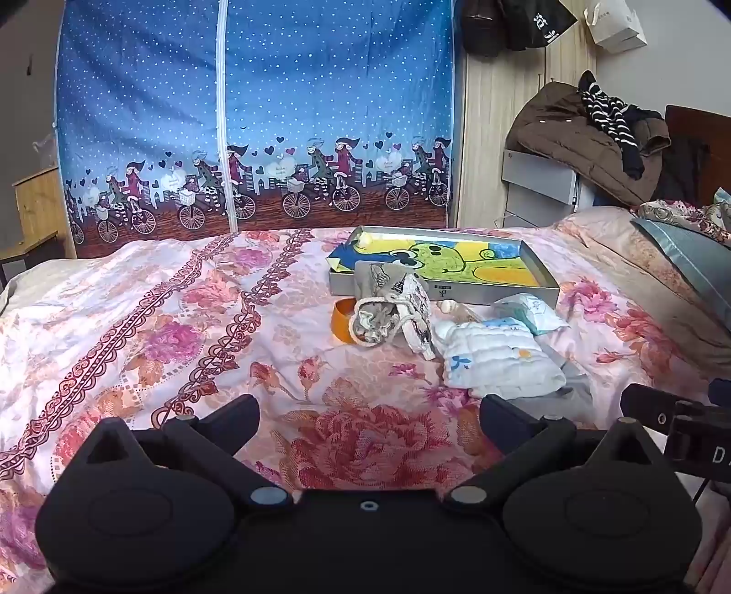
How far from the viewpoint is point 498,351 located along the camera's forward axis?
13.72 inches

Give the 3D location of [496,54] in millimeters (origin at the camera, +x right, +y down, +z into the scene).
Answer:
(480, -962, 947)

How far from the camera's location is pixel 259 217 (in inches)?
45.35

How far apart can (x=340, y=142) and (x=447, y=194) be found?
0.466 meters

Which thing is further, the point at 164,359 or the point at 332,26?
the point at 332,26

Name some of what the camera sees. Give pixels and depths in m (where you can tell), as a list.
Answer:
- orange ring (340, 320)
- flowered bedspread (150, 329): 0.403 m

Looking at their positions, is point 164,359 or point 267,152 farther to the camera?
point 267,152

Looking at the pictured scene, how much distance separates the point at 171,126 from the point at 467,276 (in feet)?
3.494

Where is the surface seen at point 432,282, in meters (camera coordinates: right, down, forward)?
(0.093, -0.041, 0.489)

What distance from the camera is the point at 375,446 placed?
275 millimetres

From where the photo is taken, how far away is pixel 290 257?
25.08 inches

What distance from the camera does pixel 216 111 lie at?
917 millimetres

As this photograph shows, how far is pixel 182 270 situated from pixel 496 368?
549mm

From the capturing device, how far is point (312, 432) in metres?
0.288

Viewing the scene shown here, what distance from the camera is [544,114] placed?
3.409ft

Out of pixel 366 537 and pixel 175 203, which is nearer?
pixel 366 537

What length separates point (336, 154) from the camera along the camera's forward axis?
1.098 metres

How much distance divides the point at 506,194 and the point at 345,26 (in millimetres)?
915
